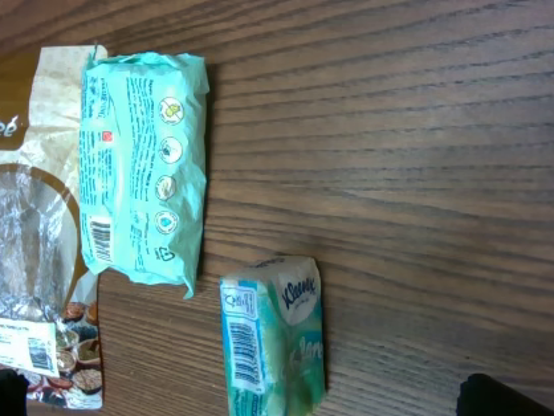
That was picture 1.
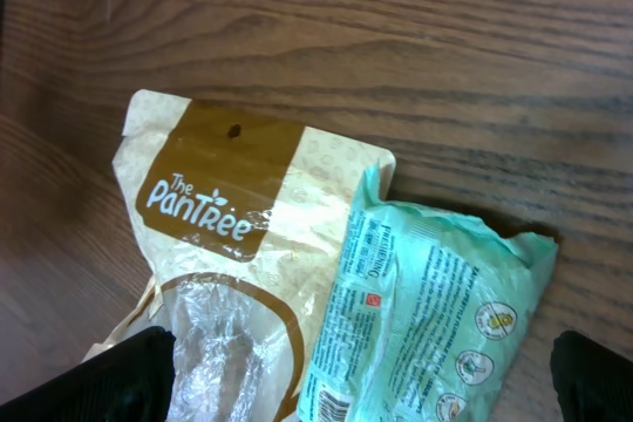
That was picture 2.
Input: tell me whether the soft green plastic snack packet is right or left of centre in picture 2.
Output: Right.
